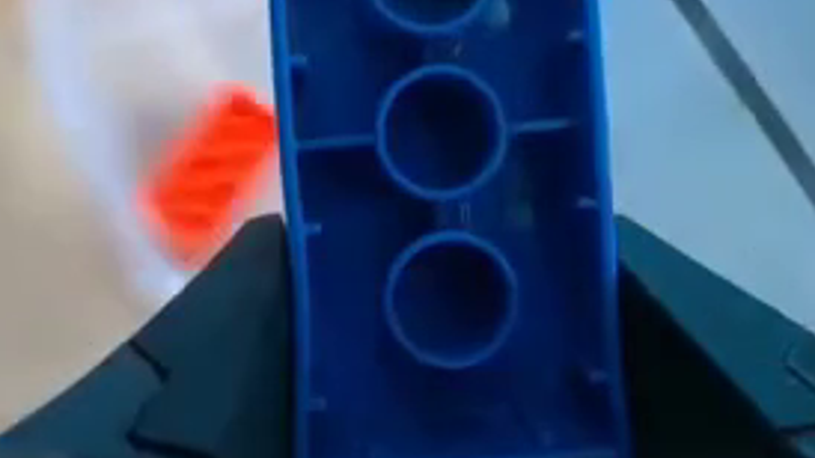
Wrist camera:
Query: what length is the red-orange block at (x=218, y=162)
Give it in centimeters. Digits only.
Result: 6.5
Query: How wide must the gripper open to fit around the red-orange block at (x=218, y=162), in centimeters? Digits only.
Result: 3.4
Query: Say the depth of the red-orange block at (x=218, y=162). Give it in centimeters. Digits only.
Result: 35.4
